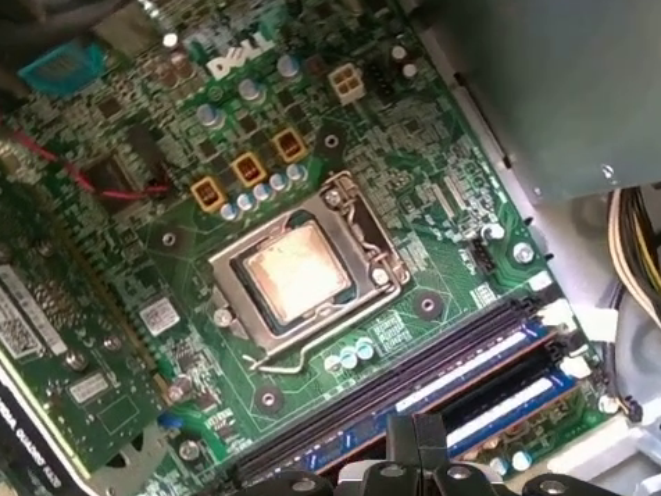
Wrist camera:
The bare processor socket seen at (297, 271) is more remote from the camera than the graphics card seen at (22, 350) by 5.6 cm.
The spot at (313, 210) is more remote from the camera than the power supply seen at (620, 45) by 10.0 cm.
The spot at (188, 359) is more remote from the camera than the spot at (421, 486) by 10.6 cm.
The camera depth at the spot at (188, 10) is 22.2 cm.
From where the picture was taken, the spot at (428, 341) is about 21.7 cm away.
In this image, the depth of the spot at (329, 75) is roughly 20.7 cm.
The distance between the lens and the spot at (377, 453) is 19.3 cm.
